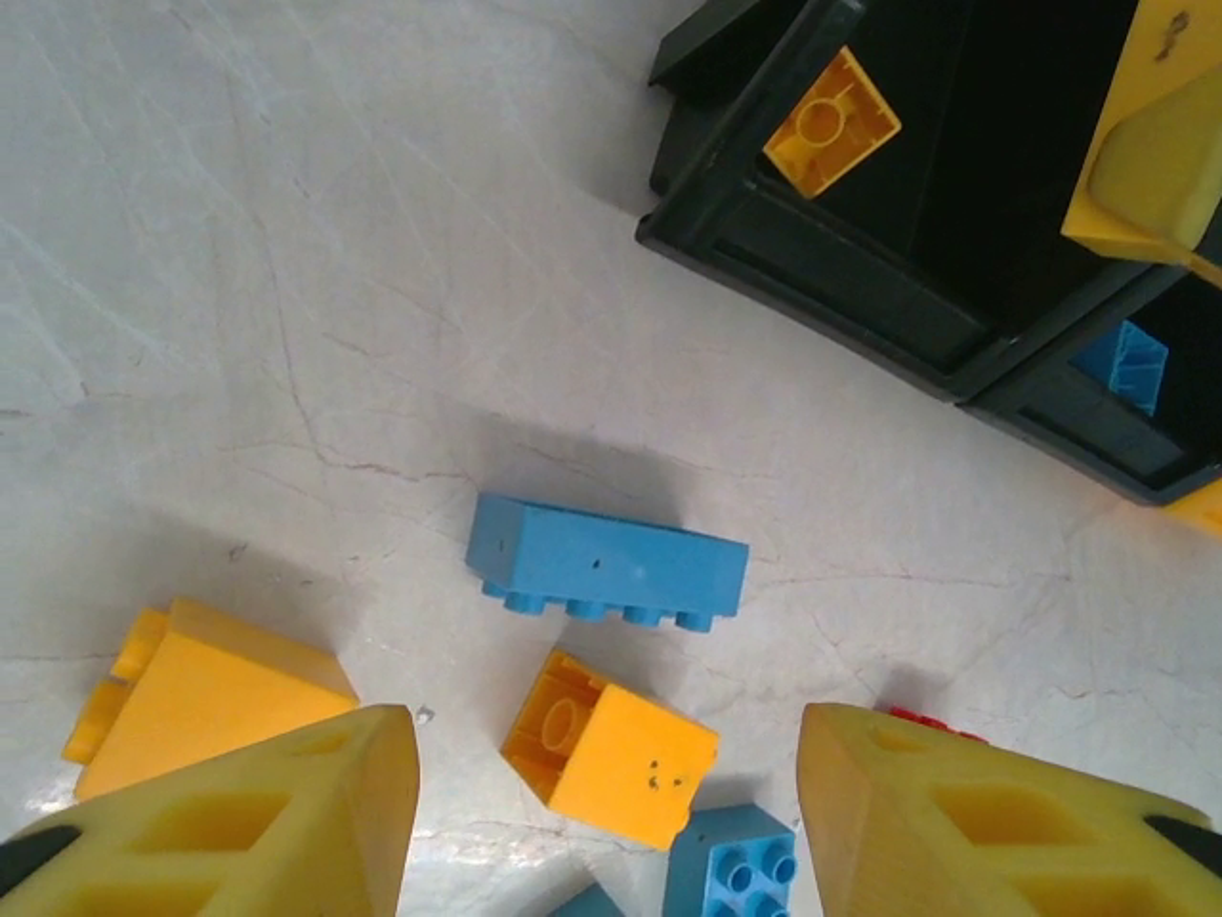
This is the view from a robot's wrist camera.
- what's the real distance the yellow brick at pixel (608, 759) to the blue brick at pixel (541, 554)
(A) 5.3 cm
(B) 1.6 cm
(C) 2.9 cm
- (A)
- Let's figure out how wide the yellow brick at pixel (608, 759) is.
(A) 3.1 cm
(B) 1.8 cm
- (A)
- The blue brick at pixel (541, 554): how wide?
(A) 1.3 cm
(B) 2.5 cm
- (B)
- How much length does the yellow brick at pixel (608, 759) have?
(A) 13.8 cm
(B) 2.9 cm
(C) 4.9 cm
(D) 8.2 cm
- (C)
